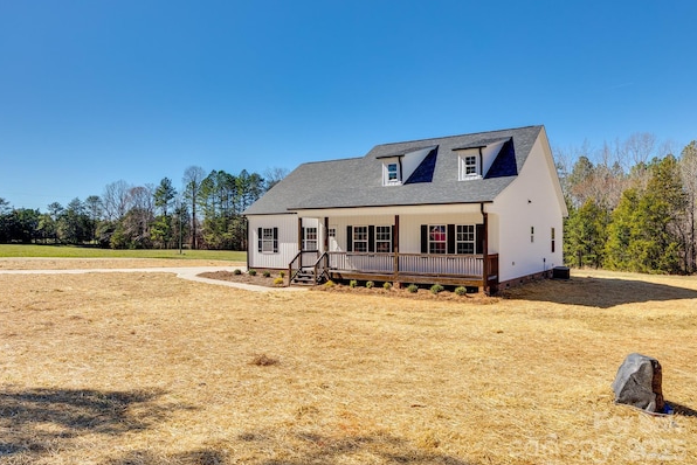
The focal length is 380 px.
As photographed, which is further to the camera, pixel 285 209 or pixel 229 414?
pixel 285 209

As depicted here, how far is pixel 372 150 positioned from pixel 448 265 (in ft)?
31.6

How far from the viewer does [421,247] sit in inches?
662

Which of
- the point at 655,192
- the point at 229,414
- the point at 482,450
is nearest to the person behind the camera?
the point at 482,450

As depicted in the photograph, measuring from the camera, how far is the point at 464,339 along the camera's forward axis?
27.4ft

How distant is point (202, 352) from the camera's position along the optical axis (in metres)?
7.14

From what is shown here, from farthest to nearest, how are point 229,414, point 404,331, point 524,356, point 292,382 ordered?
point 404,331 → point 524,356 → point 292,382 → point 229,414

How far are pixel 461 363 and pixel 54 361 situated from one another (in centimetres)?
694

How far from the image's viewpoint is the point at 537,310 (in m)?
11.8

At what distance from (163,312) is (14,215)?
72.1 m

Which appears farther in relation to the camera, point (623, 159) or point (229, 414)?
point (623, 159)

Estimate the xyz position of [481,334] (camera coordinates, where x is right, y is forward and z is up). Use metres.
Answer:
(3.02, 8.79, -2.33)

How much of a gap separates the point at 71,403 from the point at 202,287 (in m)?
12.4

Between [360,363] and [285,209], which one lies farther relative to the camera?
[285,209]

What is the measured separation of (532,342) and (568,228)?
82.0ft

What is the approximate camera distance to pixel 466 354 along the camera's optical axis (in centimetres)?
716

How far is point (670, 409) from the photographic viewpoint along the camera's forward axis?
470 centimetres

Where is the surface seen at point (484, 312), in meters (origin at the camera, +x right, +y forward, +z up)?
(4.09, 11.59, -2.41)

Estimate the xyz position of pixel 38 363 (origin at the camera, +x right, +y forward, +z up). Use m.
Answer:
(-5.17, 6.26, -2.19)

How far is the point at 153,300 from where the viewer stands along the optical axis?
13219 mm

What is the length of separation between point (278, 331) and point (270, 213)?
520 inches

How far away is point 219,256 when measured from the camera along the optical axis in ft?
141

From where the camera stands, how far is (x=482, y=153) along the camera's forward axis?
53.7 feet
